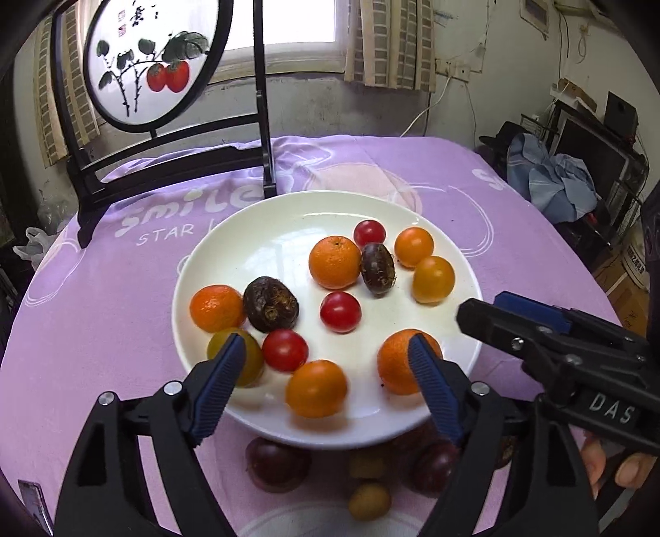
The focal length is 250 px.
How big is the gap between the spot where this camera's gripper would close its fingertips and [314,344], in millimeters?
61

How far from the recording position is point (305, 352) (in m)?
0.16

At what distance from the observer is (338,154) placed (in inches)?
15.84

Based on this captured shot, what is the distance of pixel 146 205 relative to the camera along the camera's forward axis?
0.33 meters

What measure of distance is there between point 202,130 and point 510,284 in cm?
43.9

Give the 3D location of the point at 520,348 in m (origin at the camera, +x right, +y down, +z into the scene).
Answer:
(0.080, 0.031, 0.079)

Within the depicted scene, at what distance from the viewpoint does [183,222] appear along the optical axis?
0.29m

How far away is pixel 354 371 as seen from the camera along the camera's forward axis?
17.2 centimetres

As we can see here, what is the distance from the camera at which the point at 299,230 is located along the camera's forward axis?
0.885ft

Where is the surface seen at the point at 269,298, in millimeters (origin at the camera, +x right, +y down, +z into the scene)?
(-39, 18, 172)

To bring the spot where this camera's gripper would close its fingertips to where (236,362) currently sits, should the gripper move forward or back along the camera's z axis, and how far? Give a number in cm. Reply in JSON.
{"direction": "back", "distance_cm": 3.2}

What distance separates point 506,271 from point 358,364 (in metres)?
0.20

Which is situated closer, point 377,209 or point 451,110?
point 377,209

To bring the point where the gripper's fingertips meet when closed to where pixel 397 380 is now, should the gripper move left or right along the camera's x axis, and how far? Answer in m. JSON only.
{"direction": "right", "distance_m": 0.044}

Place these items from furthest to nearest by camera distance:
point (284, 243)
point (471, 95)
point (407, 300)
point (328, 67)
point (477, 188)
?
1. point (471, 95)
2. point (328, 67)
3. point (477, 188)
4. point (284, 243)
5. point (407, 300)

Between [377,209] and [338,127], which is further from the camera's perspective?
[338,127]

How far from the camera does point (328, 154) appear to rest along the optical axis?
406 millimetres

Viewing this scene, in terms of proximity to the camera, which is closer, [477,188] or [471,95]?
[477,188]

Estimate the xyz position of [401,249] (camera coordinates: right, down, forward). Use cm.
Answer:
(7.0, -2.0, 22.7)

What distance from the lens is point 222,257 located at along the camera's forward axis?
0.23 metres

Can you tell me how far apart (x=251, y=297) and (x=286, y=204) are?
0.14 meters

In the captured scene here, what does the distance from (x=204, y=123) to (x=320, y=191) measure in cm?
20.3

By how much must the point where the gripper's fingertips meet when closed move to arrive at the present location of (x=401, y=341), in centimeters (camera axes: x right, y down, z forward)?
(4.8, 0.9, 2.0)

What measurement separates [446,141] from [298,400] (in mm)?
593

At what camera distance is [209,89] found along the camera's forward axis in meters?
0.68

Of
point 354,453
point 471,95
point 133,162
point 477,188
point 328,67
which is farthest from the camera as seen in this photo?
point 471,95

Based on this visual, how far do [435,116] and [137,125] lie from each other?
3.590 feet
